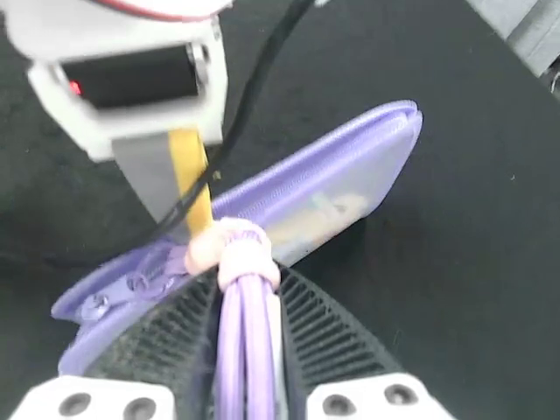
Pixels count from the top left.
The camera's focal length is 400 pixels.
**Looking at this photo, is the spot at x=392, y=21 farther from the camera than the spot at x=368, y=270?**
Yes

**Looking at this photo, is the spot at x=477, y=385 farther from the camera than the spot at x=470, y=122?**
No

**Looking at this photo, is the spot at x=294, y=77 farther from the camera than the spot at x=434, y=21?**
No

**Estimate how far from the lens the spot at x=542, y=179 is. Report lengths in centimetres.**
About 37.7 centimetres from the camera.

